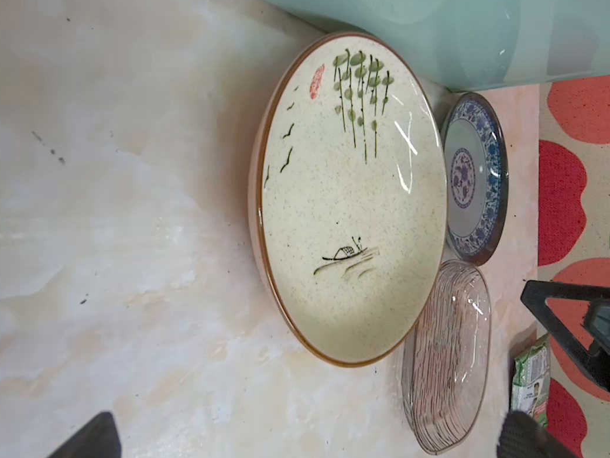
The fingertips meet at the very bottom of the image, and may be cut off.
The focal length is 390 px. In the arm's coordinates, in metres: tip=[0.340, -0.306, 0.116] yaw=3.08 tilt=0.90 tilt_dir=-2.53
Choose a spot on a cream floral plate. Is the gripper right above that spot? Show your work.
Cream floral plate: pixel (348, 196)
Where the gripper would land: (137, 342)
Offset right in the image ≈ 0.137 m
Offset up in the image ≈ 0.065 m
Image right, in the arm's axes = (cos(yaw), sin(yaw)) = (cos(3.08), sin(3.08)) = (-0.998, 0.062)
Image up, in the arm's axes = (-sin(yaw), cos(yaw)) = (-0.062, -0.998)
Move = offset right × image right + offset up × image up = 0.137 × (-0.998, 0.062) + 0.065 × (-0.062, -0.998) = (-0.141, -0.056) m
New position = tip + move = (0.340, -0.306) + (-0.141, -0.056) = (0.199, -0.362) m
Length of the move = √((-0.141)² + (-0.056)²) = 0.152 m
Lined up (within 0.02 m)? 0.152 ≥ 0.02, so no
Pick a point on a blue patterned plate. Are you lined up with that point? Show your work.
Blue patterned plate: pixel (473, 135)
Where the gripper would land: (137, 342)
Offset right in the image ≈ 0.329 m
Offset up in the image ≈ 0.131 m
Image right, in the arm's axes = (cos(yaw), sin(yaw)) = (cos(3.08), sin(3.08)) = (-0.998, 0.062)
Image up, in the arm's axes = (-sin(yaw), cos(yaw)) = (-0.062, -0.998)
Move = offset right × image right + offset up × image up = 0.329 × (-0.998, 0.062) + 0.131 × (-0.062, -0.998) = (-0.336, -0.110) m
New position = tip + move = (0.340, -0.306) + (-0.336, -0.110) = (0.004, -0.416) m
Length of the move = √((-0.336)² + (-0.110)²) = 0.354 m
Lined up (within 0.02 m)? 0.354 ≥ 0.02, so no
